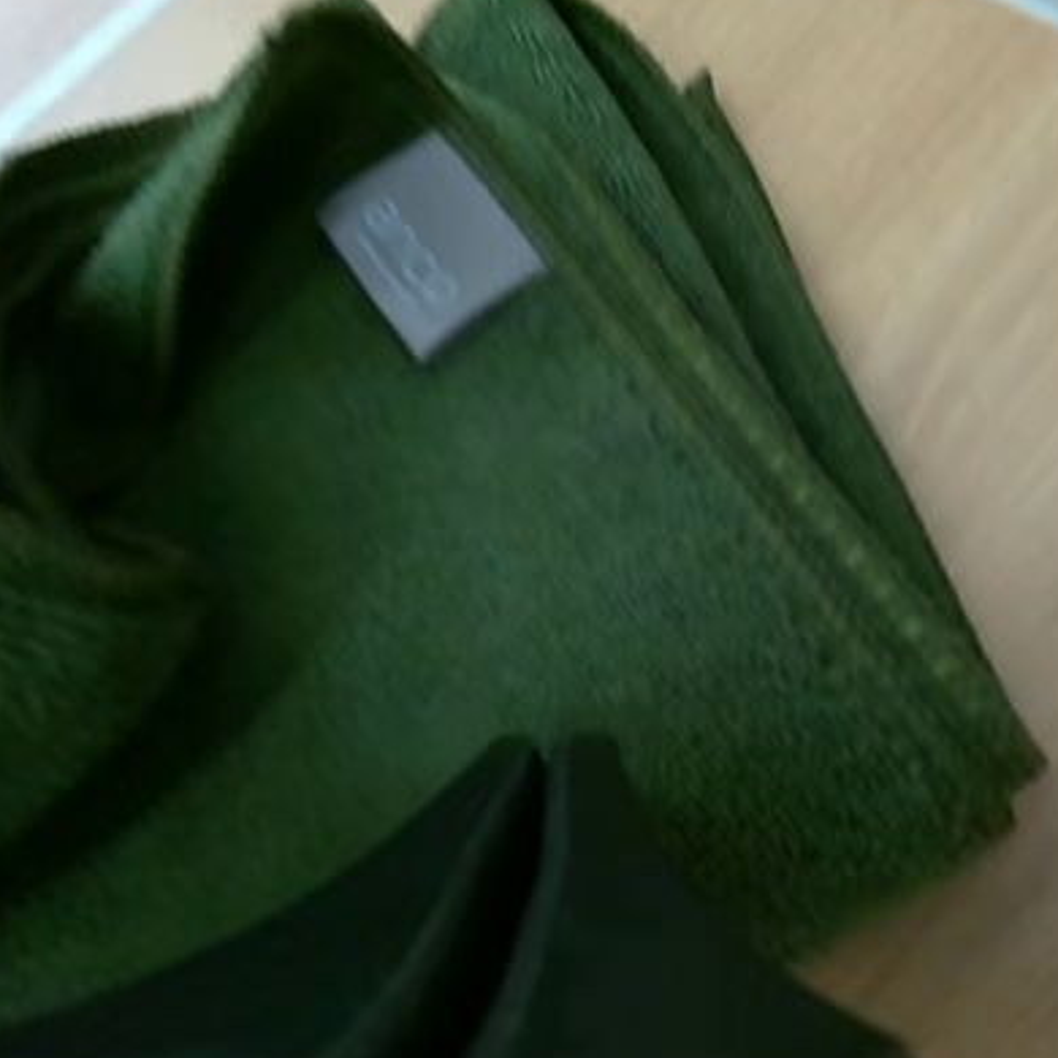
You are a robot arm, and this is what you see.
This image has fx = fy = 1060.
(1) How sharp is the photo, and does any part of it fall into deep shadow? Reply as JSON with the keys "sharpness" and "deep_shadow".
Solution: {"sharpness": "soft and somewhat blurry", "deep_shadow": true}
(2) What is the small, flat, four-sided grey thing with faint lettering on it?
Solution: It's a fabric label sewn onto the cloth.
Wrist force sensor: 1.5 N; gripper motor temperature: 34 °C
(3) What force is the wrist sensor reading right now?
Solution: The wrist force sensor reads 1.5 N.
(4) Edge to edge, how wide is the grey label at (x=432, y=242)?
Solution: 1.0 in wide.
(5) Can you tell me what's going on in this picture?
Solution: A folded, fuzzy green cloth with a grey tag lies on a pale wood-look surface, with the dark tips of a gripper in front of it.
